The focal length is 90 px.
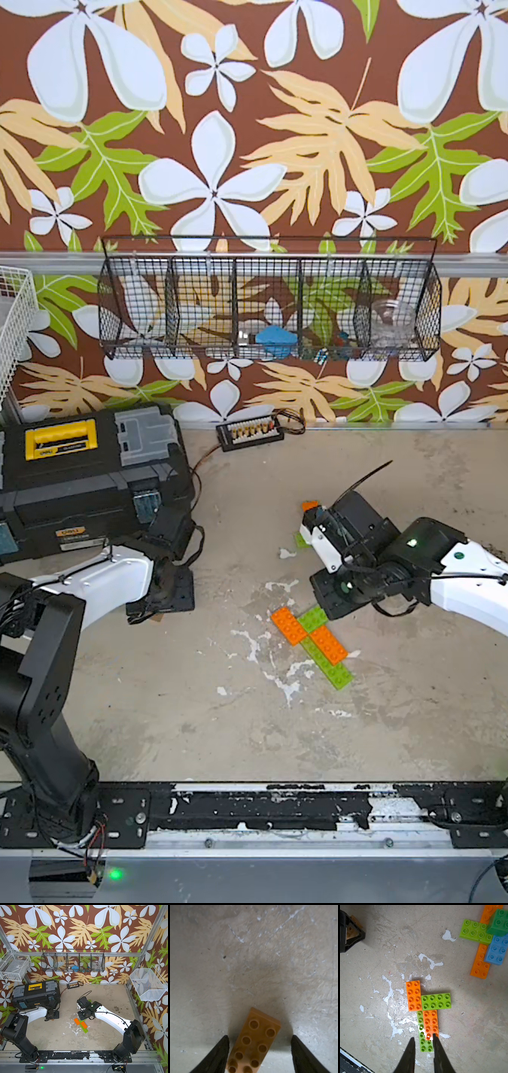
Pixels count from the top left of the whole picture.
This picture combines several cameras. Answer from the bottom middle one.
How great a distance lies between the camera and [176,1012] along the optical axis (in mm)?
102

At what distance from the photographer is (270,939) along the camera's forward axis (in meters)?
0.082

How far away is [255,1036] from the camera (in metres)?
0.086

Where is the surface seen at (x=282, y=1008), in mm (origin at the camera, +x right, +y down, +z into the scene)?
(29, 18, 91)

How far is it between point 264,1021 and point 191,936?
0.097 m

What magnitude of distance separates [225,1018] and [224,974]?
41 millimetres

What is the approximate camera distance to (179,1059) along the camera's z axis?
0.364 ft

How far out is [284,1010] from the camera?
9.1 cm

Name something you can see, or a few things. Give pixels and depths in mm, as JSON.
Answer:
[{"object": "flat-lying brown brick", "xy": [255, 1044], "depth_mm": 87}]

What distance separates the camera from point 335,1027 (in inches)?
3.51

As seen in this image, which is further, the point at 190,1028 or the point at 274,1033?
the point at 190,1028

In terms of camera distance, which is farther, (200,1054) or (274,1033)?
(200,1054)

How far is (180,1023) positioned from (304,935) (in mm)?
145

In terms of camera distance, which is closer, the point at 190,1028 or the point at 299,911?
the point at 299,911

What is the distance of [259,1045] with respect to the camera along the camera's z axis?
0.085 m

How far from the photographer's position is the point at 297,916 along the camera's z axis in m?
0.077

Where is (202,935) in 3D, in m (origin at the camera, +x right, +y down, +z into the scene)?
(-0.046, -0.045, 0.087)

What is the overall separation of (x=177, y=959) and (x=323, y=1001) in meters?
0.143
